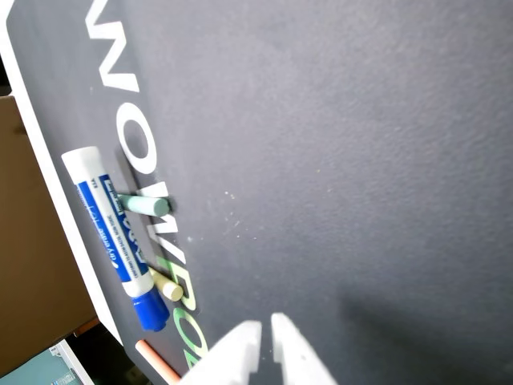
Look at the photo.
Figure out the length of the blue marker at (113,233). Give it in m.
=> About 0.117 m.
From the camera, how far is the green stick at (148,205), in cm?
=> About 14.8 cm.
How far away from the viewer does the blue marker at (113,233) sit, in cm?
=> About 16.1 cm.
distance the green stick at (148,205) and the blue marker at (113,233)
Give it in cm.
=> About 3.3 cm.
